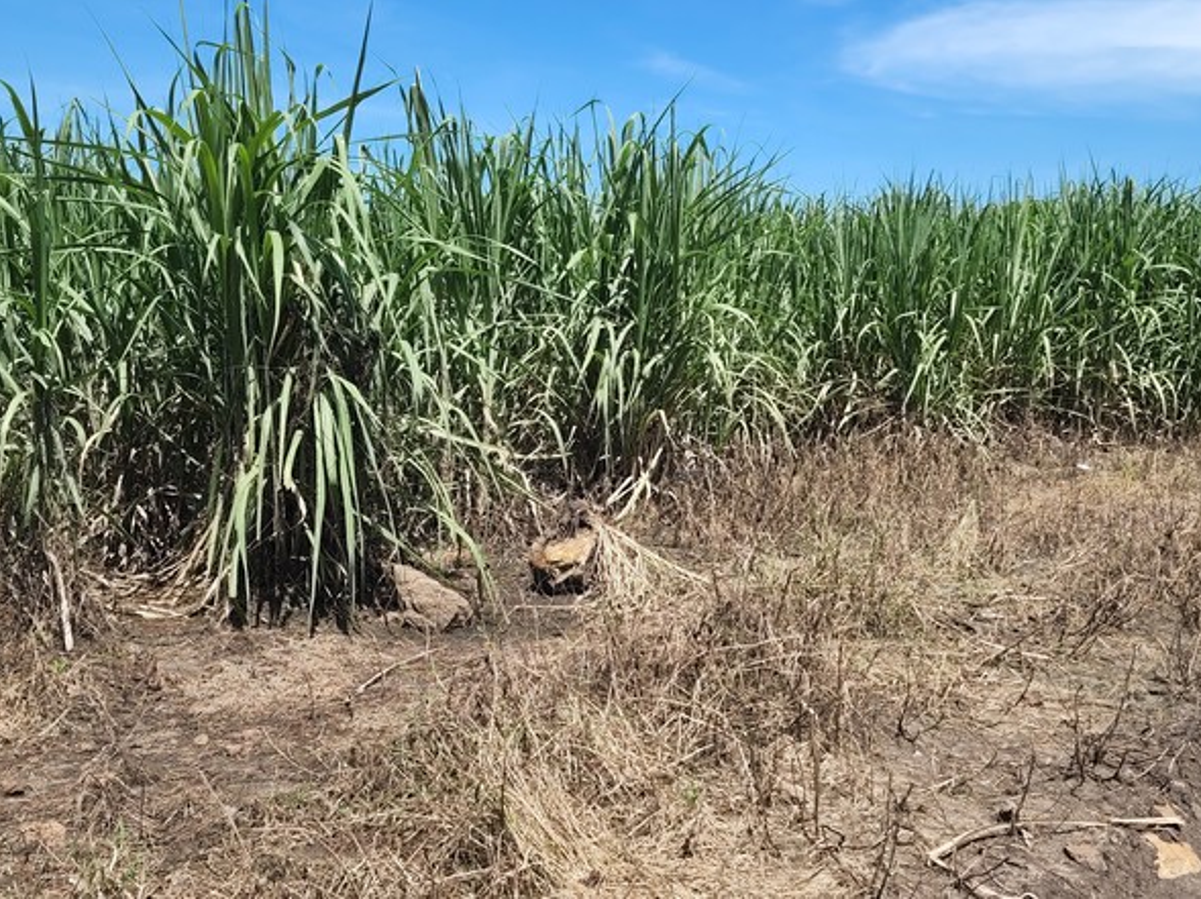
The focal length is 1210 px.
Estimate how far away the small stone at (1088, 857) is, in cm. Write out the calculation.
Edges: (1063, 847), (1107, 865)
Real size ≈ 9.0 cm
Size in the image = √((1107 - 1063)² + (865 - 847)²) = 48 px
Depth = focal length × real size / size in the image = 1210 × 9.0 / 48 = 226.9 cm
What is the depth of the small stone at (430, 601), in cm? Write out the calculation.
Edges: (388, 572), (473, 615)
Real size ≈ 26.6 cm
Size in the image = √((473 - 388)² + (615 - 572)²) = 95 px
Depth = focal length × real size / size in the image = 1210 × 26.6 / 95 = 338.8 cm
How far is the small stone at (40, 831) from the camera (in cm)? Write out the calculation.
Edges: (21, 838), (68, 830)
Real size ≈ 8.6 cm
Size in the image = √((68 - 21)² + (838 - 830)²) = 48 px
Depth = focal length × real size / size in the image = 1210 × 8.6 / 48 = 216.8 cm
